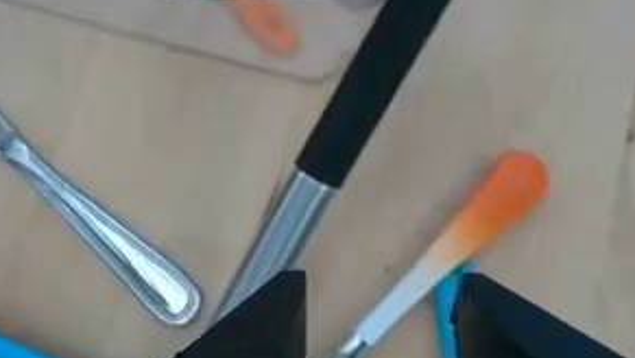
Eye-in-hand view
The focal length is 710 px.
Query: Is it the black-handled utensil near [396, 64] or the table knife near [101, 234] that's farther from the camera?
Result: table knife
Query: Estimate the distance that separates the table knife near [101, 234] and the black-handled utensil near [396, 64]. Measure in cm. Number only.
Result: 14.6
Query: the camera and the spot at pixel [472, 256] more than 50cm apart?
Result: no
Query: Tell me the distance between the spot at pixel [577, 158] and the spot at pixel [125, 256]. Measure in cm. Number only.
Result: 19.3
